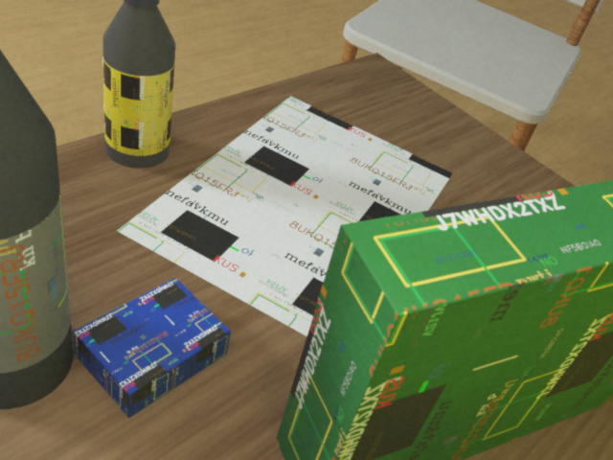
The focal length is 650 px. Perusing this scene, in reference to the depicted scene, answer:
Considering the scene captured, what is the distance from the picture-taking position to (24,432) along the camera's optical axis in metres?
0.422

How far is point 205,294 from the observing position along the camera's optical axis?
0.529m

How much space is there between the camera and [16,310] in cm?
37.4

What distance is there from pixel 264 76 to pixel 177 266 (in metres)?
1.535

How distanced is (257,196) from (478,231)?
33.0 centimetres

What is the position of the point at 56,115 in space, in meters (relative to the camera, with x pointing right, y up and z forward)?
(-0.620, 0.284, 1.665)

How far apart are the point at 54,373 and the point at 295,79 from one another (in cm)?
48.4

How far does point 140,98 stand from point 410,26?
92.0 centimetres

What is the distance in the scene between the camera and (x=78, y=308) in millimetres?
498

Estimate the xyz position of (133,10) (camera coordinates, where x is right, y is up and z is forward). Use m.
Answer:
(-0.139, 0.177, 0.538)

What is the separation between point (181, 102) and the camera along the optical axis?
181.2 cm

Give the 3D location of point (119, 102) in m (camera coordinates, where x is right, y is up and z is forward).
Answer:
(-0.162, 0.111, 0.579)

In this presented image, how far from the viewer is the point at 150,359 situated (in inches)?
17.41

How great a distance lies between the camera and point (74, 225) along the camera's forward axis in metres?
0.558

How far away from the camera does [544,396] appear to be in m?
0.438

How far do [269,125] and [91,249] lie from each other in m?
0.257

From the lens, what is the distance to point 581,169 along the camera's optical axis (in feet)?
6.442
